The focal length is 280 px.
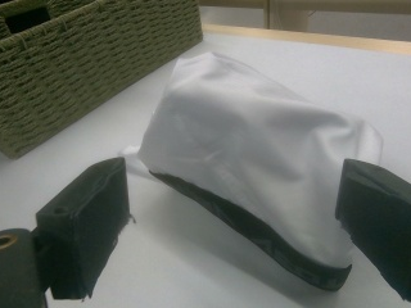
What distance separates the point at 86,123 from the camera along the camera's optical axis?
0.370 metres

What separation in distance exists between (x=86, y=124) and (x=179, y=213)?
0.208 m

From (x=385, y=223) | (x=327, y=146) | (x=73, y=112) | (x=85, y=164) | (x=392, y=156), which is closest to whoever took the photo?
(x=385, y=223)

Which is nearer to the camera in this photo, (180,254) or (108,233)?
(108,233)

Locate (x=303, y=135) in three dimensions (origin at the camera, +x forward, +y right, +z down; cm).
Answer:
(15.0, 5.3, -1.0)

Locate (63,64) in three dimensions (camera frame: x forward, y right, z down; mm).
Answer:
(347, -177, -112)

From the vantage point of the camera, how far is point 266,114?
0.148 metres

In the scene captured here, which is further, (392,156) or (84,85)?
(84,85)

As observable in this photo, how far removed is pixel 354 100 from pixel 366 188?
0.277 meters

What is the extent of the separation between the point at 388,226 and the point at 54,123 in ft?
1.247

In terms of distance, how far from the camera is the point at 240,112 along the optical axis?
5.86 inches

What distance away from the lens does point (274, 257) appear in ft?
0.606

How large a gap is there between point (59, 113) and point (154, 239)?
0.775 feet

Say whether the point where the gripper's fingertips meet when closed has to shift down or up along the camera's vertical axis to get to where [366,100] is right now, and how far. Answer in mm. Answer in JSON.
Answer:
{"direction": "up", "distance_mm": 69}

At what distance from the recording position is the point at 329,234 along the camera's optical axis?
147mm

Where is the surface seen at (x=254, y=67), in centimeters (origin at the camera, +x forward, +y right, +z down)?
(41.2, 7.3, -12.8)

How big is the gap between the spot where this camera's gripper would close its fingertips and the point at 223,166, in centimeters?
5.7

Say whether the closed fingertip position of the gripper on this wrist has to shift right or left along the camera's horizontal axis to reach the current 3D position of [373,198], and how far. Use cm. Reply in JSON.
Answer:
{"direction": "right", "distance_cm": 3.7}

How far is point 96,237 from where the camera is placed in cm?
7.7

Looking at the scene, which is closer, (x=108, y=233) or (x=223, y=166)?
(x=108, y=233)

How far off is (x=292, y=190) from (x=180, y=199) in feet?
0.390

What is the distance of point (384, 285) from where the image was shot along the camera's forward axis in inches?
6.77

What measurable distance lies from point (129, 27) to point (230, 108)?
1.050 feet

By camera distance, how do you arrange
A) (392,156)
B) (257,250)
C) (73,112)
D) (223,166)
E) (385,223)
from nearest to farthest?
(385,223), (223,166), (257,250), (392,156), (73,112)

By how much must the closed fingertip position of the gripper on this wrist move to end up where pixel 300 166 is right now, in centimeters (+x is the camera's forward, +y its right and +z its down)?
(3.8, 4.3, -0.2)

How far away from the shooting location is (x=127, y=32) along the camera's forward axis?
0.401 meters

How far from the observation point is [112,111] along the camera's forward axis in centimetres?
38.3
